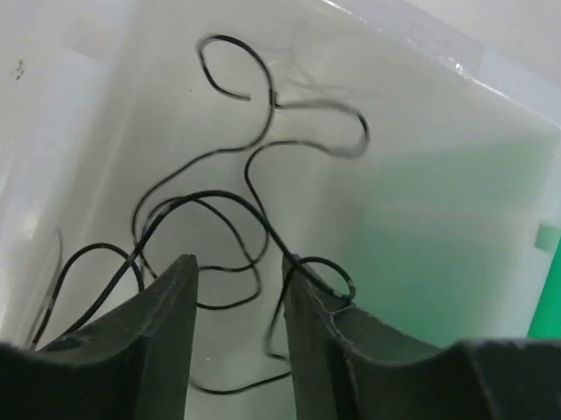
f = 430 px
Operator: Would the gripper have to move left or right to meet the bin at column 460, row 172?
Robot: right
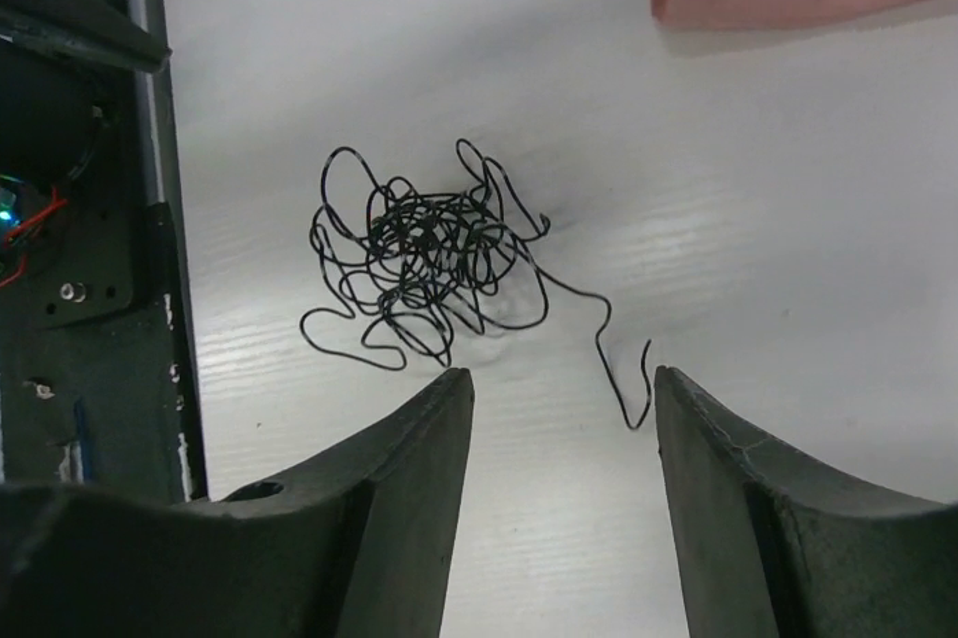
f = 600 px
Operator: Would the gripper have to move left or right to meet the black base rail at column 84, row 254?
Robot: left
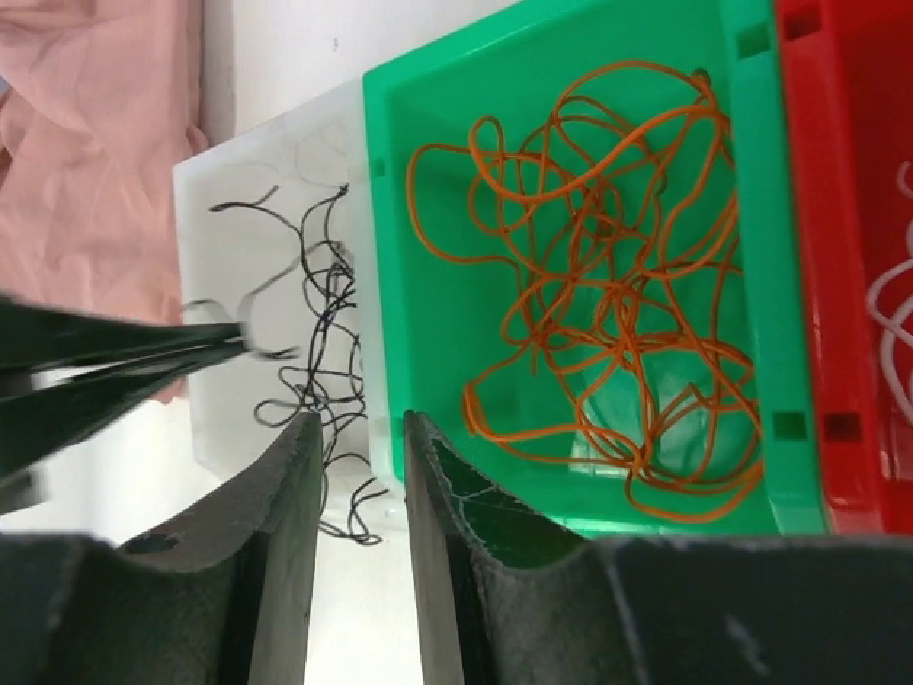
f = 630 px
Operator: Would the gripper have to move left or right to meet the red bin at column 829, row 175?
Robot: right
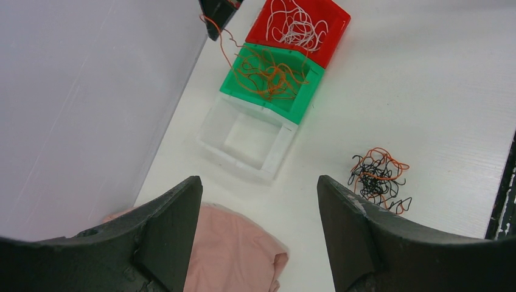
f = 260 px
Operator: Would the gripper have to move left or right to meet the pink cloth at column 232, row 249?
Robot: left
